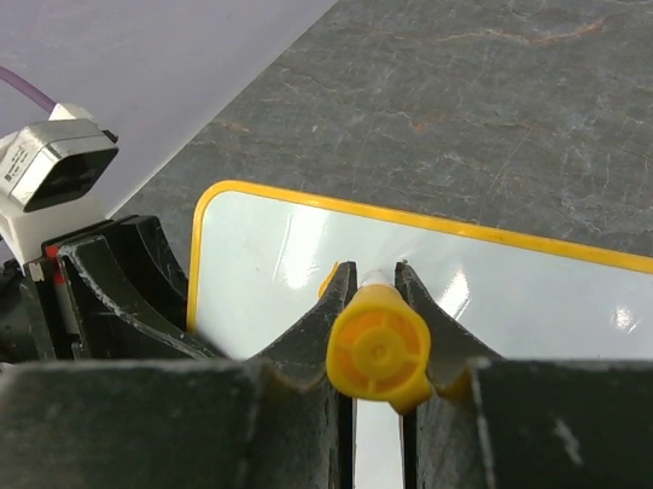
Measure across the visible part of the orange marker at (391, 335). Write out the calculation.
Physical size ≈ 1.7 cm
Opposite edges: (370, 399), (403, 300)
Size in the image = √((403 - 370)² + (399 - 300)²) = 104 px
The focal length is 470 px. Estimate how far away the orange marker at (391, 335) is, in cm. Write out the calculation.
Distance from the camera = focal length · physical size / size in the image = 470 · 1.7 / 104 = 7.7 cm
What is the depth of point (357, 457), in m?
0.235
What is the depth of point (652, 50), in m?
0.451
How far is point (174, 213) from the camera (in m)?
0.544
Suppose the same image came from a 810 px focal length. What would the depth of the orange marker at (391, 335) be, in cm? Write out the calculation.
Distance from the camera = focal length · physical size / size in the image = 810 · 1.7 / 104 = 13.2 cm
